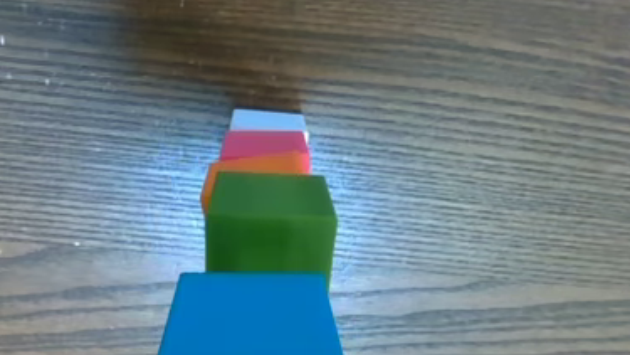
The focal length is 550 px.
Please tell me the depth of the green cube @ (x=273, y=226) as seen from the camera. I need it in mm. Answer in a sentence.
From the viewpoint of this photo, the green cube @ (x=273, y=226) is 103 mm away.
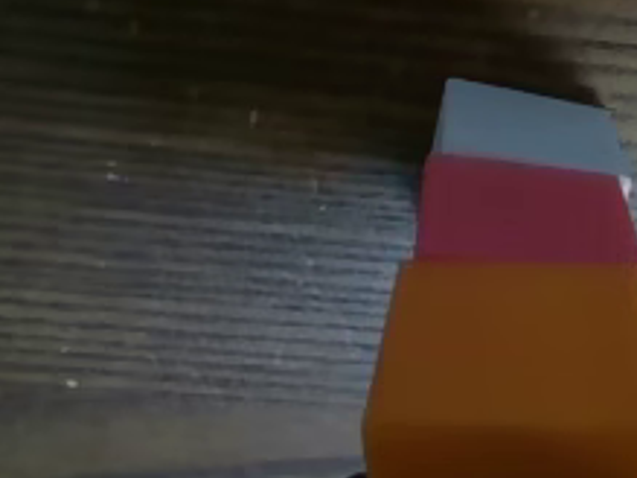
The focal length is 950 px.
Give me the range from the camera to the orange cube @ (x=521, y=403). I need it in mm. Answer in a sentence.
Seen from the camera, the orange cube @ (x=521, y=403) lies at a depth of 80 mm.
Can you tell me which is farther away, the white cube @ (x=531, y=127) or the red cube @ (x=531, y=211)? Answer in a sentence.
Of the white cube @ (x=531, y=127) and the red cube @ (x=531, y=211), the camera is farther from the white cube.
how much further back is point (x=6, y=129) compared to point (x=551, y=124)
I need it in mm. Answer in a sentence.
The depth gap between point (x=551, y=124) and the farther point (x=6, y=129) is 22 mm.
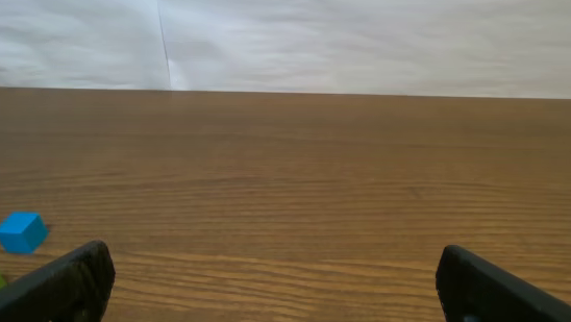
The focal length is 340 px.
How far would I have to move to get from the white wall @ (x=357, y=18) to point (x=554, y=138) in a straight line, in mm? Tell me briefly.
From the white wall @ (x=357, y=18) to point (x=554, y=138) it is 342 mm.
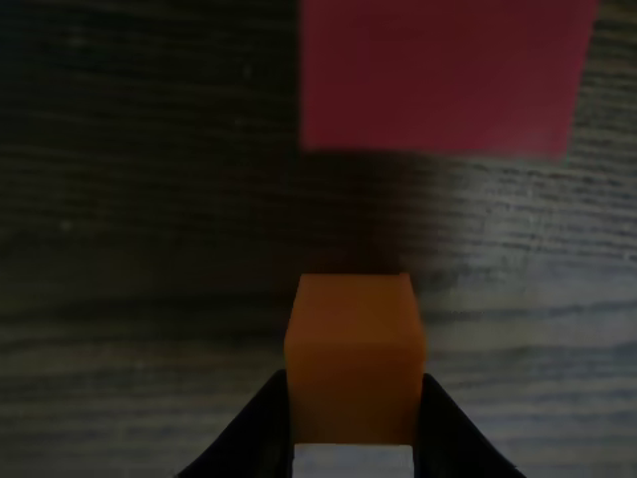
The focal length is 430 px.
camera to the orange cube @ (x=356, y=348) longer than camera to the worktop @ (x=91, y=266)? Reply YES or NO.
NO.
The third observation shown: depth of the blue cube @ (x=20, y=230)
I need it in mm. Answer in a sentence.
From the lens, the blue cube @ (x=20, y=230) is about 299 mm away.
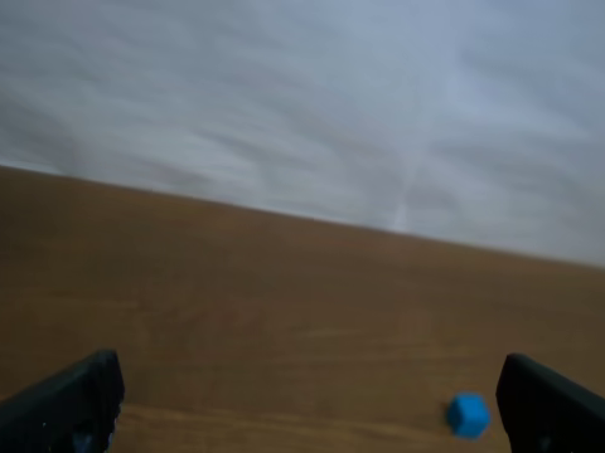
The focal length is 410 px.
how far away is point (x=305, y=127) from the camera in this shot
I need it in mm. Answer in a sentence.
In this image, the depth of point (x=305, y=127) is roughly 628 mm.
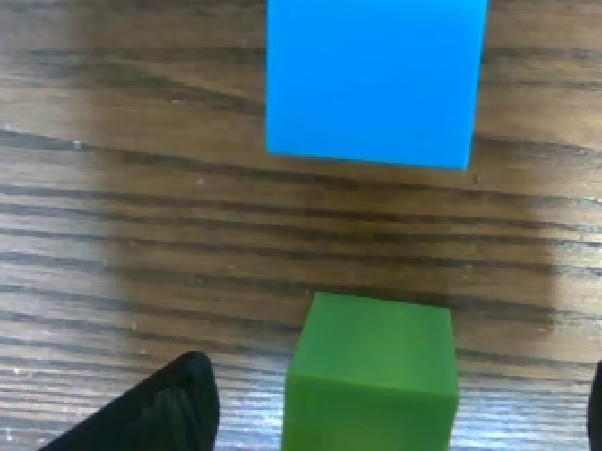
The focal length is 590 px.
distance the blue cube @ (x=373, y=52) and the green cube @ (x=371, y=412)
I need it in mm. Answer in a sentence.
A string stretched from the blue cube @ (x=373, y=52) to the green cube @ (x=371, y=412) would measure 52 mm.
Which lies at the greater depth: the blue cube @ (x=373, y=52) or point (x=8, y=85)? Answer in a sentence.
In this photo, of the blue cube @ (x=373, y=52) and point (x=8, y=85), the more distant one is point (x=8, y=85).
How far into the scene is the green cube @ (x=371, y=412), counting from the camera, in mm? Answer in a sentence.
The green cube @ (x=371, y=412) appears at a camera distance of 88 mm.
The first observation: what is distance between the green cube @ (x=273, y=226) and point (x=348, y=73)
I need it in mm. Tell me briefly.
Straight-line distance, the green cube @ (x=273, y=226) to point (x=348, y=73): 111 mm.
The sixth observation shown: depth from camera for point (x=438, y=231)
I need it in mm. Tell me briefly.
In camera coordinates, point (x=438, y=231) has a depth of 103 mm.
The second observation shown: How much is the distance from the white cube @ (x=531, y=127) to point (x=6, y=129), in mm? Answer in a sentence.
Measured in 3D, the distance from the white cube @ (x=531, y=127) to point (x=6, y=129) is 80 mm.
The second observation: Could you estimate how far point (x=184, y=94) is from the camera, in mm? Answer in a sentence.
The estimated depth of point (x=184, y=94) from the camera is 149 mm.
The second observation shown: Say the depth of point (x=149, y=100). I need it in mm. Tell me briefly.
The camera's distance to point (x=149, y=100) comes out to 150 mm.
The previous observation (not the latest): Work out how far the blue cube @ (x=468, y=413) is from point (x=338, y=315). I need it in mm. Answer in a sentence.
The real-world distance between the blue cube @ (x=468, y=413) and point (x=338, y=315) is approximately 176 mm.
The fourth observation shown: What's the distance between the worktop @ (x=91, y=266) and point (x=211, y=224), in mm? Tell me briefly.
From the worktop @ (x=91, y=266) to point (x=211, y=224) it is 33 mm.
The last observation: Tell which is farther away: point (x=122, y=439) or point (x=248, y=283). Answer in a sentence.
Between point (x=122, y=439) and point (x=248, y=283), the more distant from the lens is point (x=248, y=283).
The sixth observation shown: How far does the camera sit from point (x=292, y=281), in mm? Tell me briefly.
From the lens, point (x=292, y=281) is about 111 mm away.
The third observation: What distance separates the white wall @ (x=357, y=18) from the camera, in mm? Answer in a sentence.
The z-distance from the camera to the white wall @ (x=357, y=18) is 554 mm.
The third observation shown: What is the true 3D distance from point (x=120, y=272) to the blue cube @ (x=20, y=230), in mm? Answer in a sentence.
A string stretched from point (x=120, y=272) to the blue cube @ (x=20, y=230) would measure 101 mm.
